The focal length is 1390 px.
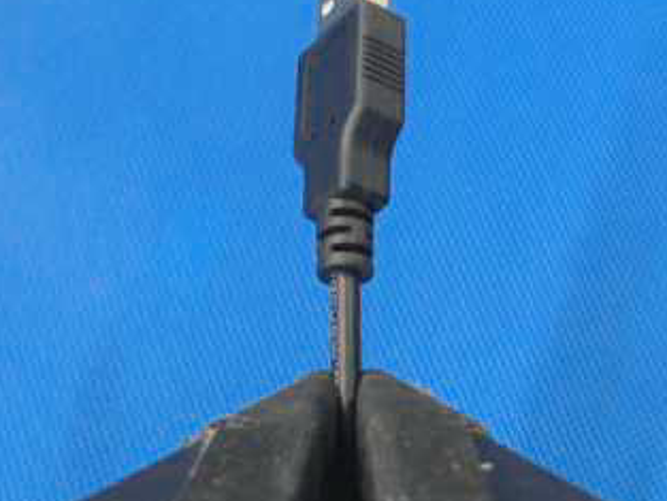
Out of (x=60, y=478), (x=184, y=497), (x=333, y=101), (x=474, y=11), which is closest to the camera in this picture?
(x=184, y=497)

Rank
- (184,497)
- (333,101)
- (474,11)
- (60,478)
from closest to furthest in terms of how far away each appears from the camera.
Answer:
(184,497) < (333,101) < (60,478) < (474,11)

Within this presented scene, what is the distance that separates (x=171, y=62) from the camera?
26.4 cm

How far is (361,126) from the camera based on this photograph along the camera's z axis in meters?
0.165

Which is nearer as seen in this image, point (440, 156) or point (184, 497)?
point (184, 497)

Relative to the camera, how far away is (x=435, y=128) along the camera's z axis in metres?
0.253

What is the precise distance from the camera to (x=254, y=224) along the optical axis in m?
0.246

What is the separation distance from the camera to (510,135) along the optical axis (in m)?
0.252

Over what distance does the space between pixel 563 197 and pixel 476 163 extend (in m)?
0.017

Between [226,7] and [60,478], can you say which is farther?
[226,7]

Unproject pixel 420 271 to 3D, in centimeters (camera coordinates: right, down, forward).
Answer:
(1.5, 0.4, 24.0)

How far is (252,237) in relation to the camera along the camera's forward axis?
24.5 centimetres

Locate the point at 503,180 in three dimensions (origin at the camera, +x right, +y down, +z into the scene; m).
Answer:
(0.030, -0.012, 0.248)

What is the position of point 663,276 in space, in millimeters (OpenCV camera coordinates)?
(57, 4, 239)

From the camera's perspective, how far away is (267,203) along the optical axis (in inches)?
9.79

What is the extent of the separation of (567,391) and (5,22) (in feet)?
0.421

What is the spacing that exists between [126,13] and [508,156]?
0.079 metres

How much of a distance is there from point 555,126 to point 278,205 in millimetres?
52

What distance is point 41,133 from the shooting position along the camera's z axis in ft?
0.846

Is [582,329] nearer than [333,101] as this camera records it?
No

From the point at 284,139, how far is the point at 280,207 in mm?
15

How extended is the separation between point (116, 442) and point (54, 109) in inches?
2.67

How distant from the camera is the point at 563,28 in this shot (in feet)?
0.863
